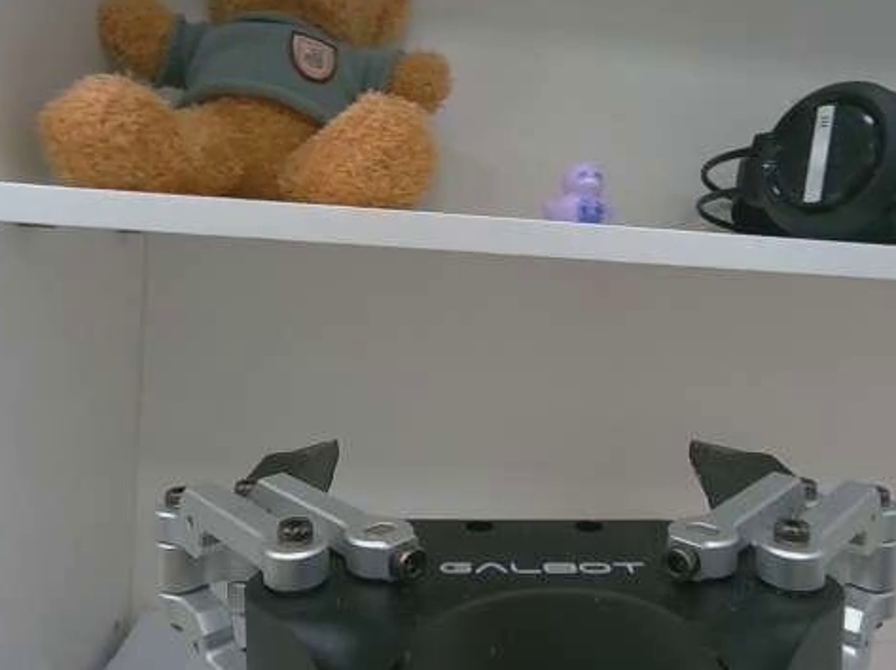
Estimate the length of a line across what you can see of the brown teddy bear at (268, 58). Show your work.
Actual size ≈ 22.1 cm
Edges: (104, 47), (448, 71)
Apparent size = √((448 − 104)² + (71 − 47)²) = 345 px
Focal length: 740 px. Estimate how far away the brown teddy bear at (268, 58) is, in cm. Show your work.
Depth = focal length × actual size / apparent size = 740 × 22.1 / 345 = 47.4 cm
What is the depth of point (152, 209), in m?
0.349
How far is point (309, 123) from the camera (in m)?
0.464
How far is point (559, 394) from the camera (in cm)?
61.5
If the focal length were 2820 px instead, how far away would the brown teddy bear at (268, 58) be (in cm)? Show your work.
Depth = focal length × actual size / apparent size = 2820 × 22.1 / 345 = 180.6 cm
